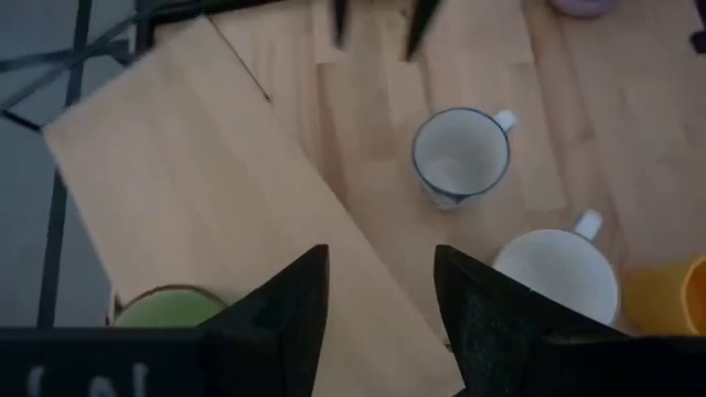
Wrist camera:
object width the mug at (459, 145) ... 8 centimeters
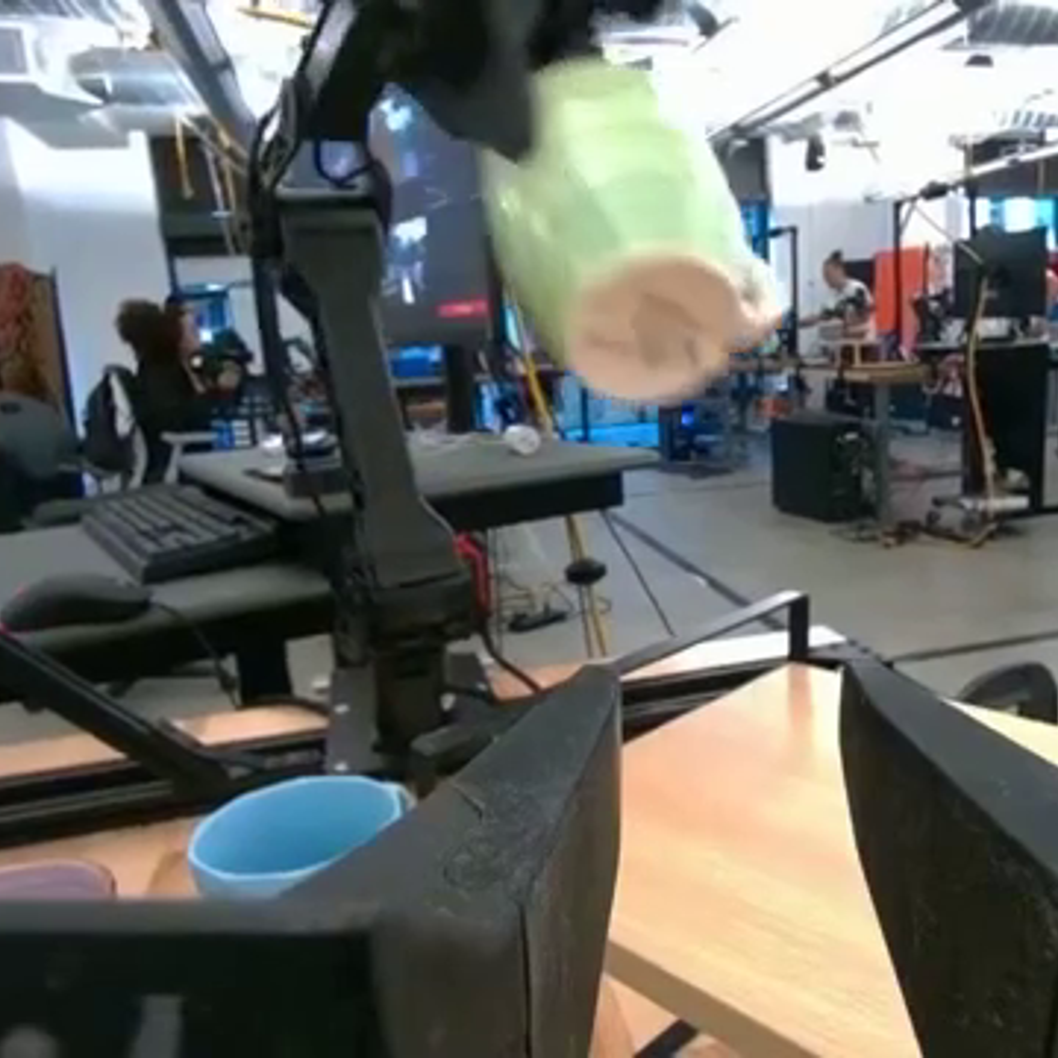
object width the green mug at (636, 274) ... 8 centimeters
